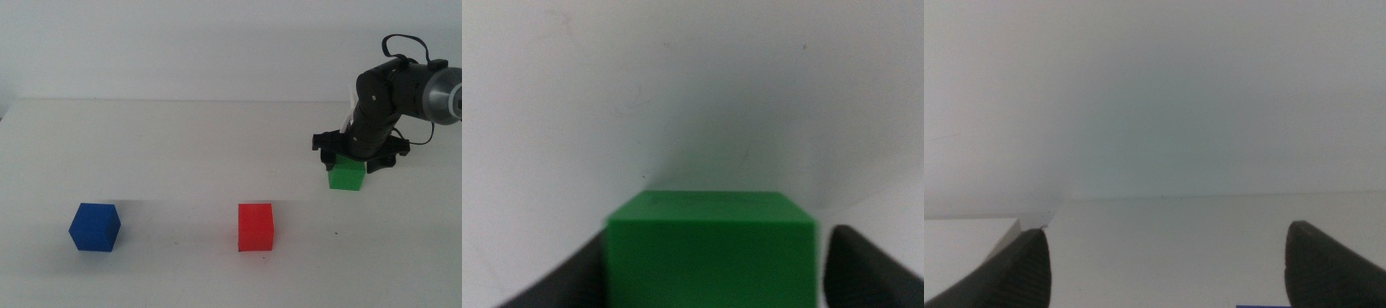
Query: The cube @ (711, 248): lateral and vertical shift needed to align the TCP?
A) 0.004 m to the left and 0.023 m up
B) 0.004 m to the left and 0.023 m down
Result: A)
